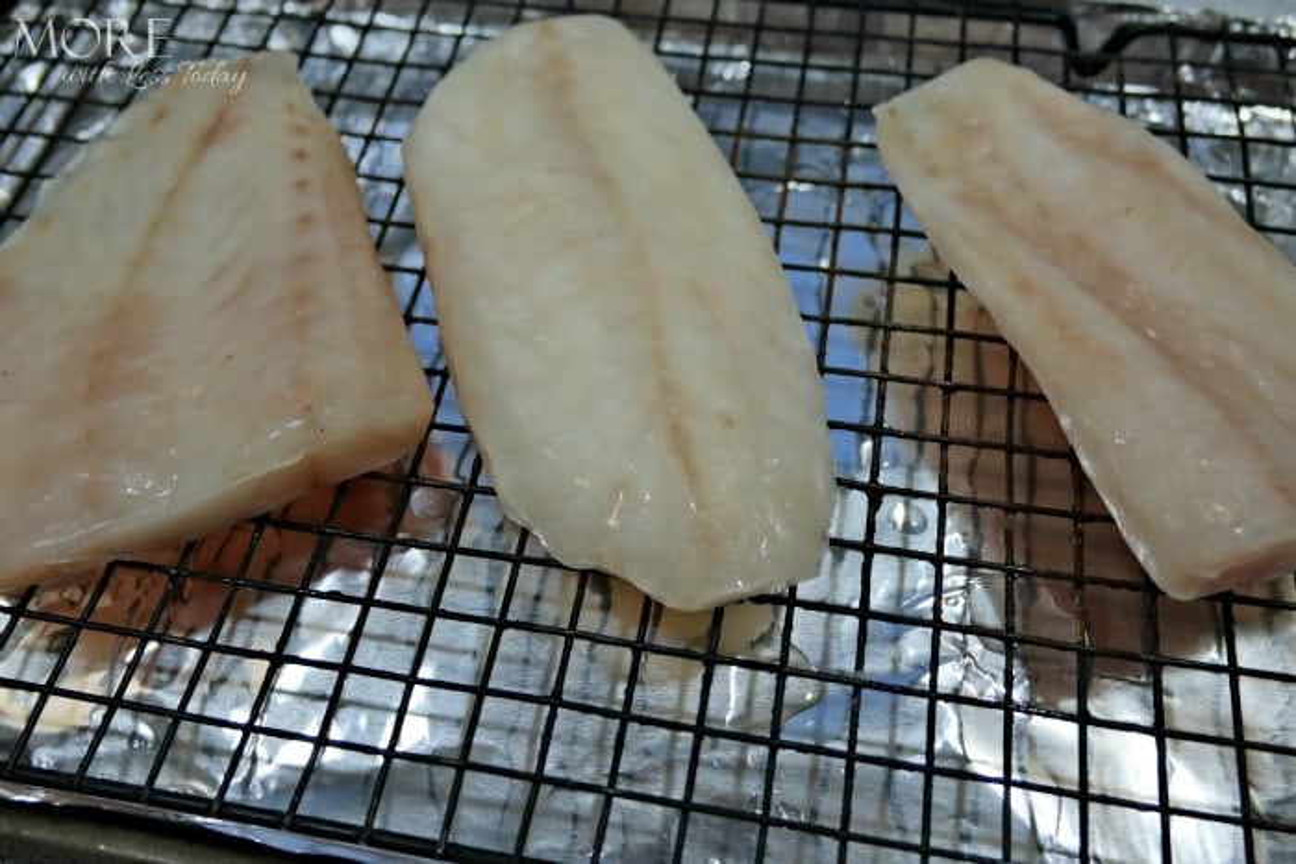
Give me the depth of the white fish fillet at [621, 317].
[A] 608mm
[B] 362mm
Answer: B
Give me the depth of the spot at pixel [704, 250].
[A] 183mm
[B] 778mm
[C] 89mm
[D] 377mm
Answer: D
Give me the depth of the spot at pixel [100, 232].
[A] 391mm
[B] 247mm
[C] 983mm
[D] 620mm
Answer: A
Give me the depth of the spot at pixel [289, 343].
[A] 118mm
[B] 364mm
[C] 639mm
[D] 207mm
Answer: B
Give me the depth of the spot at pixel [117, 374].
[A] 1097mm
[B] 365mm
[C] 633mm
[D] 211mm
Answer: B
